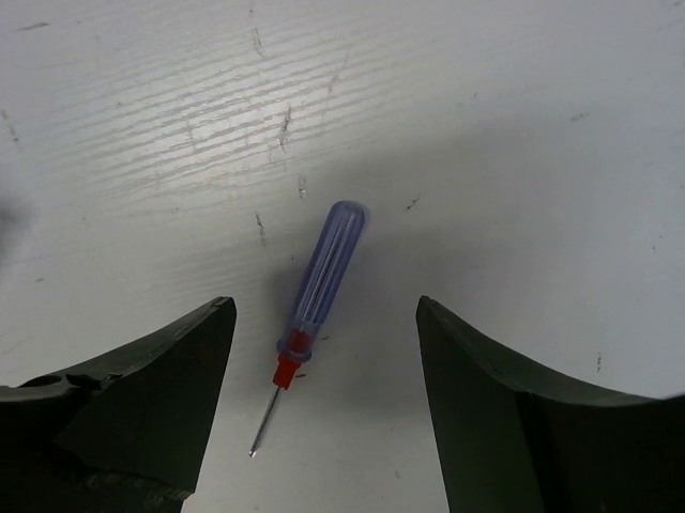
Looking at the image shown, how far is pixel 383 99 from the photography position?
0.541 ft

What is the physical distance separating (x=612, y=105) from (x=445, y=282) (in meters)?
0.10

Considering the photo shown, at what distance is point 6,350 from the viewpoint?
7.20 inches

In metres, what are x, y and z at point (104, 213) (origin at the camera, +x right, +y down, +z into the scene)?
(-0.098, -0.020, 0.170)

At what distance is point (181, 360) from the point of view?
10.1 centimetres

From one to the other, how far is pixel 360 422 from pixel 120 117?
169 mm

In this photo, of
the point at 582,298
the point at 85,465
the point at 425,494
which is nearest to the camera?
the point at 85,465

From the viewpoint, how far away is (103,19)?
0.15 m

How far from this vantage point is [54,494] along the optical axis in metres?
0.06

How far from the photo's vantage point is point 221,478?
0.20 m

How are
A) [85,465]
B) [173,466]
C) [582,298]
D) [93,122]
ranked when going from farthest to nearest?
1. [582,298]
2. [93,122]
3. [173,466]
4. [85,465]

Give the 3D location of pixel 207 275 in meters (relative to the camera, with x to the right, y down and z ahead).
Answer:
(-0.058, 0.005, 0.179)

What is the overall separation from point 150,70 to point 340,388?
0.15 metres

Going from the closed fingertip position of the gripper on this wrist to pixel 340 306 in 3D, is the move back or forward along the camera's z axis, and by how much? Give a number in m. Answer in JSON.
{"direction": "forward", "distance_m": 0.036}

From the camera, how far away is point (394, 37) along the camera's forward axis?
159mm

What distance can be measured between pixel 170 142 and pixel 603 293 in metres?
0.20

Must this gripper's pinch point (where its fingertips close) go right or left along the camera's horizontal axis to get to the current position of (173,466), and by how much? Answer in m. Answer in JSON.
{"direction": "left", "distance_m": 0.033}

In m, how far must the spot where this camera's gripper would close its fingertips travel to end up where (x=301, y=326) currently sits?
0.03

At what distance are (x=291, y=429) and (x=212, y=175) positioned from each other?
0.12m

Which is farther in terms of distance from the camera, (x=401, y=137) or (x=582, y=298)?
(x=582, y=298)

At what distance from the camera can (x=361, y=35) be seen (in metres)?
0.16

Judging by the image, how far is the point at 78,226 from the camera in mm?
171

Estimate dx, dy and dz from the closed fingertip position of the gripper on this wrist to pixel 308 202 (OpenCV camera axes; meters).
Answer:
(-0.008, -0.042, 0.024)

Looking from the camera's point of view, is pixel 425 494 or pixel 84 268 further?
pixel 425 494

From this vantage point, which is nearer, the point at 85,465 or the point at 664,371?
the point at 85,465

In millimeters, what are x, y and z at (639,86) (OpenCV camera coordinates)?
(121, -72, 168)

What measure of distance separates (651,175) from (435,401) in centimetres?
14.2
